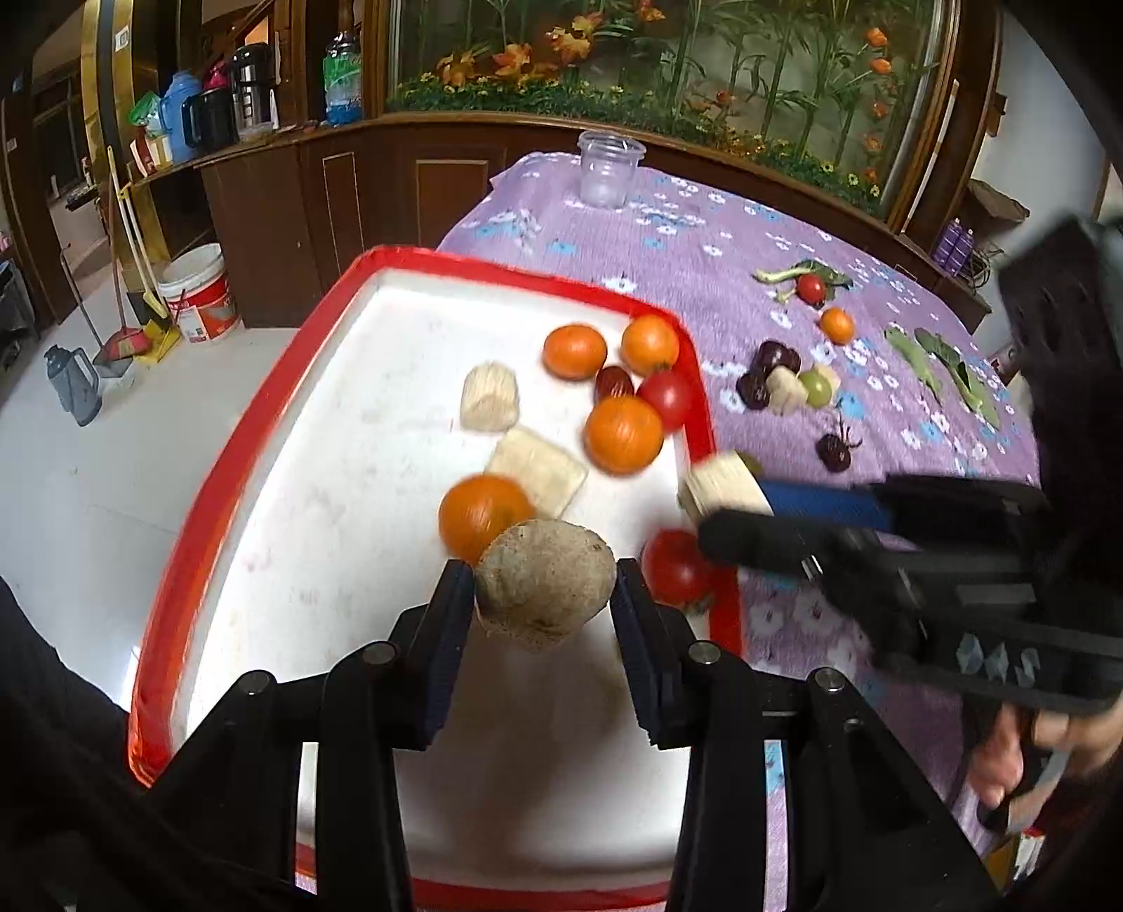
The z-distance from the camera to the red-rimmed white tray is eight inches.
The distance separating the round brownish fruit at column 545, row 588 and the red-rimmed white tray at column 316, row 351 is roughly seven inches.
